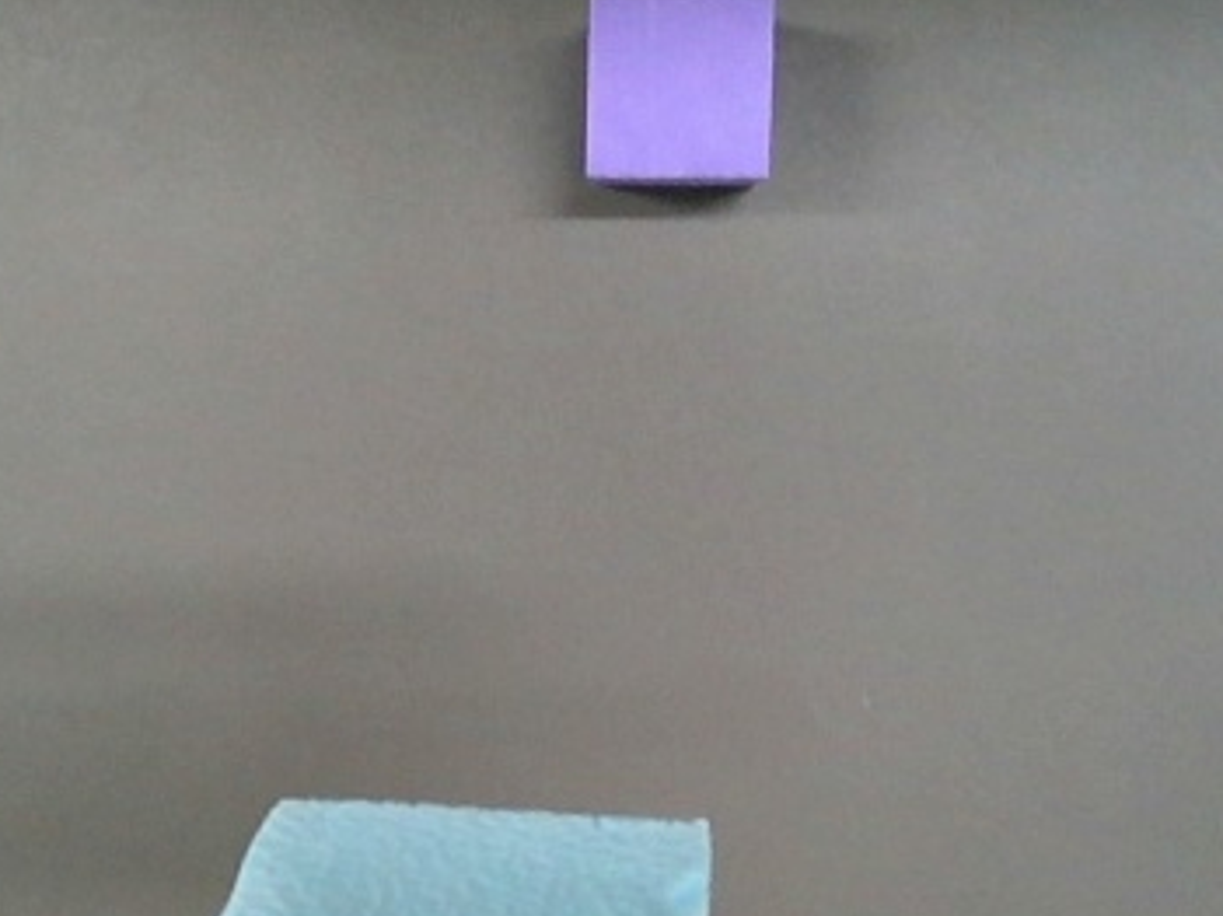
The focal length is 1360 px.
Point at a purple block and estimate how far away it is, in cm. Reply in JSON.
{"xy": [672, 54], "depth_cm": 44.1}
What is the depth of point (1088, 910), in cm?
55.0
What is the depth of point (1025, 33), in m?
0.482
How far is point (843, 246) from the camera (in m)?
0.504
